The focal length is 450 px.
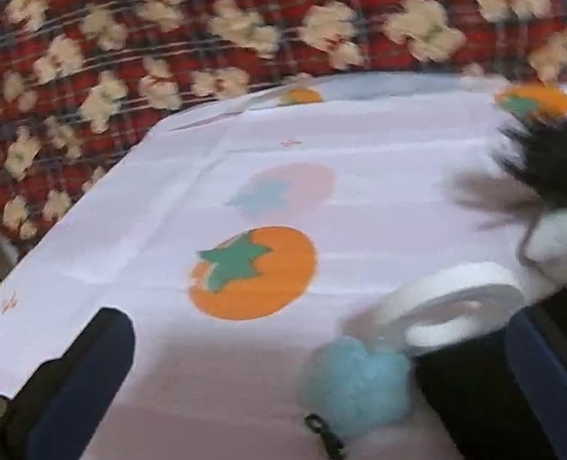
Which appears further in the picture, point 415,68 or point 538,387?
point 415,68

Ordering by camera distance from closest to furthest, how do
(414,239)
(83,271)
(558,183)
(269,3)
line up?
(558,183)
(414,239)
(83,271)
(269,3)

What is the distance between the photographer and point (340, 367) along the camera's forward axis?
17.3 centimetres

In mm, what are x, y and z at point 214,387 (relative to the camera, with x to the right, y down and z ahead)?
(-34, 75, 204)

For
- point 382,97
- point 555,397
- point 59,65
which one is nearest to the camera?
point 555,397

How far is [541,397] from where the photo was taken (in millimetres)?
85

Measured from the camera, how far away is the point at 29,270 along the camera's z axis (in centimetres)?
31.9

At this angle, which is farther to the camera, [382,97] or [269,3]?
[382,97]

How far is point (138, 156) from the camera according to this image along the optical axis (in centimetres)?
46.3

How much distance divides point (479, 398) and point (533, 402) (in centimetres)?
6.9

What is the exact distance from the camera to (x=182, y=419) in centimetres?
19.1

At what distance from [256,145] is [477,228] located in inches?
9.24

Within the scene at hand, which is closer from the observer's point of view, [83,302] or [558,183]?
[558,183]

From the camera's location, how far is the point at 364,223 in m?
0.288

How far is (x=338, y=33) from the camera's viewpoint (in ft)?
1.402

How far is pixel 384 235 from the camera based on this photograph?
0.272 meters

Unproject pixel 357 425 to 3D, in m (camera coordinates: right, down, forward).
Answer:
(0.027, 0.076, 0.161)

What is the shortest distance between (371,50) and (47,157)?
1.684ft

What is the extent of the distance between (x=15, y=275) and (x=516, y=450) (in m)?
0.351

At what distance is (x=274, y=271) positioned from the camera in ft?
0.872

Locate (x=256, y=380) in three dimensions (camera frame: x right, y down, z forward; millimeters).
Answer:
(-13, 71, 203)

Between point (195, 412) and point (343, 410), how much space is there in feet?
0.237

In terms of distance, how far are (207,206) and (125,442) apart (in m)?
0.202
